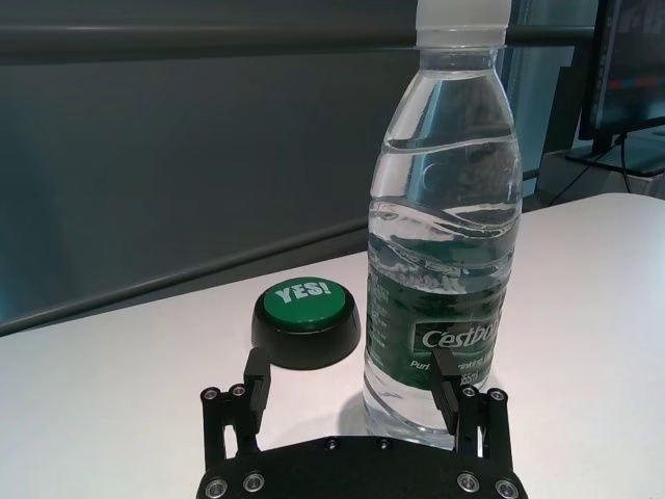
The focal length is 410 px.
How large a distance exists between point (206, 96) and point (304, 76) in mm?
173

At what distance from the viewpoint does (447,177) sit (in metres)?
0.15

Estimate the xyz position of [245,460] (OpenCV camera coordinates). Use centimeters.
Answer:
(-2.1, 5.3, 10.1)

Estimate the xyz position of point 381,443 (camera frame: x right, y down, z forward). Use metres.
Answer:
(0.014, 0.051, 0.107)

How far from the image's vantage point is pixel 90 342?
1.060 ft

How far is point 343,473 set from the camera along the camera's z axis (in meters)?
0.10

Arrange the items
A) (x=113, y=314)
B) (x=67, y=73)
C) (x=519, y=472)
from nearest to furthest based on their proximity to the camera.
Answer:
1. (x=519, y=472)
2. (x=113, y=314)
3. (x=67, y=73)

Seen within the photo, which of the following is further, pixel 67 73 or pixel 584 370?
pixel 67 73

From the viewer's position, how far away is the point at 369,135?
0.81 metres

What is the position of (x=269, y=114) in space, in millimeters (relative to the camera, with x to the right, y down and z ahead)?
(-100, -226, 685)

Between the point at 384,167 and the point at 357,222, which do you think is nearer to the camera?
the point at 384,167

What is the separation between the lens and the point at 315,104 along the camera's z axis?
72.4cm

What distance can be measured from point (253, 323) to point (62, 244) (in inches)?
19.56

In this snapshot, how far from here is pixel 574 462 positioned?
0.22 metres

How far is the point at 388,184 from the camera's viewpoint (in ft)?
0.54

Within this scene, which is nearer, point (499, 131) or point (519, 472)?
point (499, 131)

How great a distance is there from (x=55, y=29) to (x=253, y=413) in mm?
492

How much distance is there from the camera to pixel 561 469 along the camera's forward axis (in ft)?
0.72

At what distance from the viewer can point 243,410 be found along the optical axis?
13.8cm

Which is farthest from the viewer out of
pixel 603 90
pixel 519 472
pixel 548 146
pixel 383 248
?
pixel 548 146

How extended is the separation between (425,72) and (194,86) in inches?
21.64

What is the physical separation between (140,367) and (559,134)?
46.96 inches

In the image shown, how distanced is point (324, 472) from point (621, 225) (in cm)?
55.6
